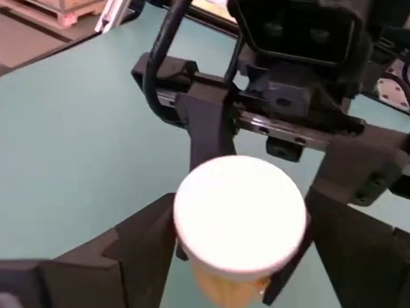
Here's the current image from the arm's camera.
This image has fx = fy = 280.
(1) What is the direct line distance between the cap at (239, 213) and the spot at pixel (165, 288)?
Solution: 11.0 cm
(2) The cap at (239, 213) and the spot at pixel (406, 253): which is further from the camera?
Solution: the cap at (239, 213)
(3) Now determine: the spot at pixel (120, 191) or the spot at pixel (213, 229), which is farther from the camera?
Solution: the spot at pixel (120, 191)
